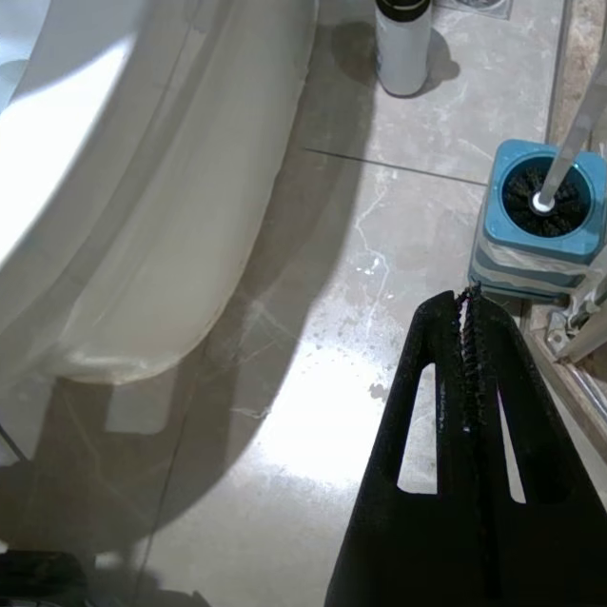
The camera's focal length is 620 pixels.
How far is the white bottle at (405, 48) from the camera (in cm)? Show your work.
Physical size: about 5.5 cm
Edges: (377, 48), (428, 48)
Apparent size = 428 - 377 = 51 px
Distance = focal length * physical size / apparent size = 620 * 5.5 / 51 = 66.9 cm
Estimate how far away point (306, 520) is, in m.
0.630
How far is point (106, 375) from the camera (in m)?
0.636
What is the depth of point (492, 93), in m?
0.737
